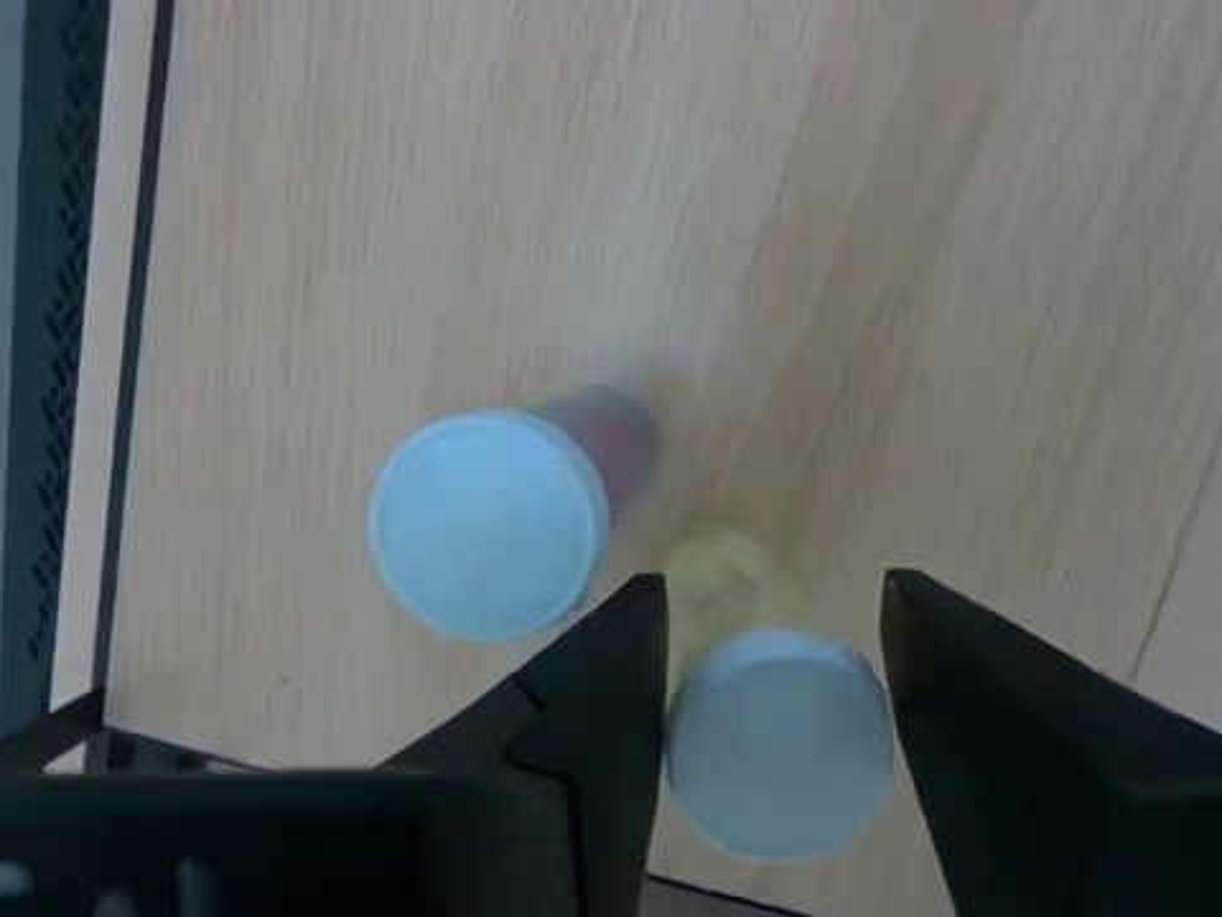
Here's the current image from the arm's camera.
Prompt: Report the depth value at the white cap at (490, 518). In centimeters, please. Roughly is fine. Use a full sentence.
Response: The camera sees the white cap at (490, 518) at a depth of 9 cm.

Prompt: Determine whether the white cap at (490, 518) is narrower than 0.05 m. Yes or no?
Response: yes

